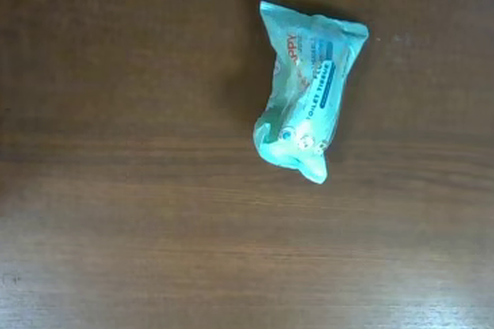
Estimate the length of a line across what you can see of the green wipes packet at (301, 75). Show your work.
True size: about 11.4 cm
Edges: (280, 166), (315, 15)
Apparent size = sqrt((315 - 280)^2 + (166 - 15)^2) = 155 px
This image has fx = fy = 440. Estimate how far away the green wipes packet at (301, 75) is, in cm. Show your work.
Depth = focal length * true size / apparent size = 440 * 11.4 / 155 = 32.4 cm
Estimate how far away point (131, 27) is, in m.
0.332
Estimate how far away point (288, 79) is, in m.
0.318
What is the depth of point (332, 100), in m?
0.317
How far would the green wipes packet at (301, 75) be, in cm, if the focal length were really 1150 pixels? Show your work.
Depth = focal length * true size / apparent size = 1150 * 11.4 / 155 = 84.6 cm
